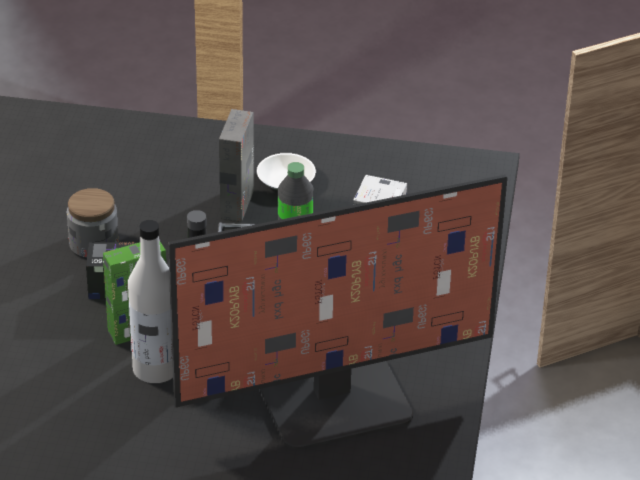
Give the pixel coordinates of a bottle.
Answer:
(150, 310)

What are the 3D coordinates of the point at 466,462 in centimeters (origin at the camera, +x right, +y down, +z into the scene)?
(23.0, 35.0, 323.1)

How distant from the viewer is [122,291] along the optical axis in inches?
132.34

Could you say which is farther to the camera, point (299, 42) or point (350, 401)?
point (299, 42)

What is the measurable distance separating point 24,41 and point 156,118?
1857 millimetres

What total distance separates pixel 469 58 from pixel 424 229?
2.56m

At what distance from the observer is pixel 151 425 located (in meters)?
3.28

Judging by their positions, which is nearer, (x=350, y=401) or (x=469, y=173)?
(x=350, y=401)

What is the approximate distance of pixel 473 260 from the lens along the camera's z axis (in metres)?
3.23

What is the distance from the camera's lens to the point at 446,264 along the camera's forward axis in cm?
321.1

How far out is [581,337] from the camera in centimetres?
469.5

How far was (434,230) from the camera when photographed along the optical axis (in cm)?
315.7

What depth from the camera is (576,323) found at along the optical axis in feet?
15.28

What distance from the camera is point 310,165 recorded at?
3780 millimetres

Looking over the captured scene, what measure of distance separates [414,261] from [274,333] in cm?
24.4

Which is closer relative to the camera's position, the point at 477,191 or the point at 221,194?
the point at 477,191

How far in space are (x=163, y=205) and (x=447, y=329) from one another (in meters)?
0.67

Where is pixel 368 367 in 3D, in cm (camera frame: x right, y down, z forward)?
(8.0, 21.0, 338.1)

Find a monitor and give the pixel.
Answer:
(334,306)
